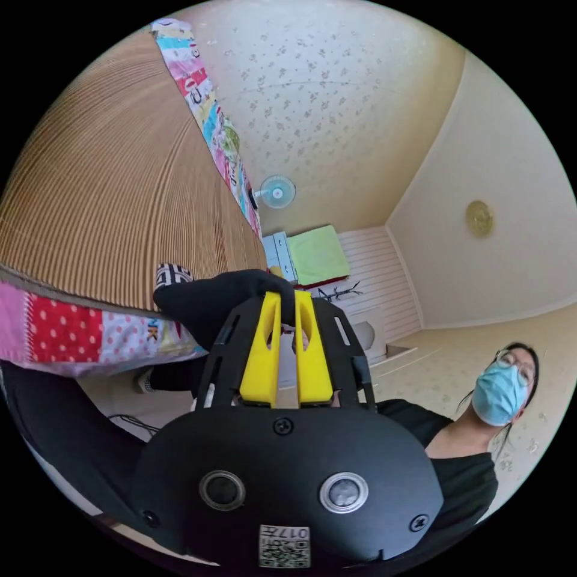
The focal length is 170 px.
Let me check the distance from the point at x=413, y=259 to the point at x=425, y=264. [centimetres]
About 31 centimeters.

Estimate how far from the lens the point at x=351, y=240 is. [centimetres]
About 312 centimeters.

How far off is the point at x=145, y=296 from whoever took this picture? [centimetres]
About 21 centimeters.

